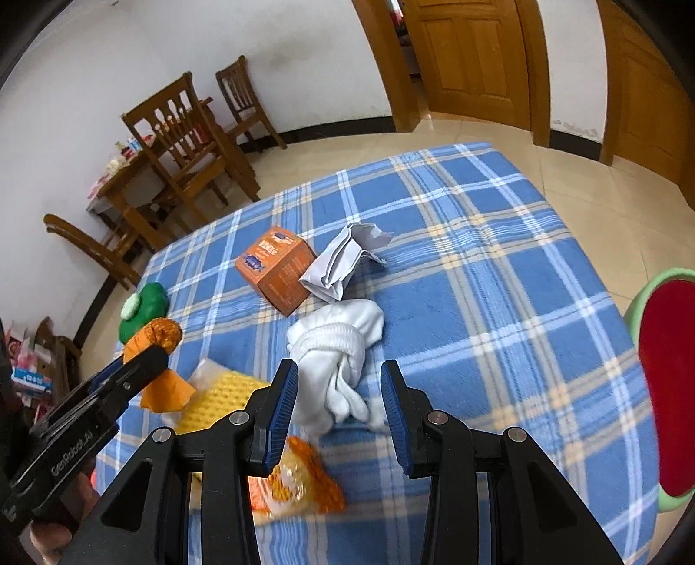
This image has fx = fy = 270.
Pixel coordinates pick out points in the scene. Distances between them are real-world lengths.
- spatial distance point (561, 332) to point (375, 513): 15.5 centimeters
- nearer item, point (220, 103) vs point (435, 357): Point (435, 357)
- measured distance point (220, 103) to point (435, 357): 261.1 centimeters
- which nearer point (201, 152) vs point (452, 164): Point (452, 164)
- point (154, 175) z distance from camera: 181.0 centimeters
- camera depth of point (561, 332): 12.7 centimeters
